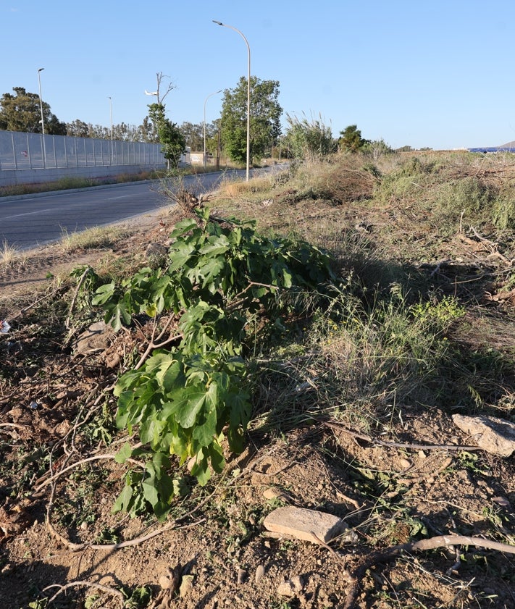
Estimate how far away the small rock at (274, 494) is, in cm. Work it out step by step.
Endpoints: (262, 493), (288, 496)
Actual size ≈ 12.9 cm
Size in pixels = √((288 - 262)² + (496 - 493)²) = 26 px
Focal length ≈ 520 px
Depth = focal length · actual size / size in pixels = 520 · 12.9 / 26 = 258.0 cm
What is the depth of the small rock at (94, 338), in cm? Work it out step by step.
Endpoints: (75, 354), (107, 324)
Actual size ≈ 38.8 cm
Size in pixels = √((107 - 75)² + (354 - 324)²) = 44 px
Depth = focal length · actual size / size in pixels = 520 · 38.8 / 44 = 458.5 cm
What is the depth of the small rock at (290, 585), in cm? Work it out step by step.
Endpoints: (277, 592), (303, 583)
Actual size ≈ 11.0 cm
Size in pixels = √((303 - 277)² + (592 - 583)²) = 28 px
Depth = focal length · actual size / size in pixels = 520 · 11.0 / 28 = 204.3 cm
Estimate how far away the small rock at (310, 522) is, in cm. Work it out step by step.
Endpoints: (266, 516), (341, 533)
Actual size ≈ 34.2 cm
Size in pixels = √((341 - 266)² + (533 - 516)²) = 77 px
Depth = focal length · actual size / size in pixels = 520 · 34.2 / 77 = 231.0 cm
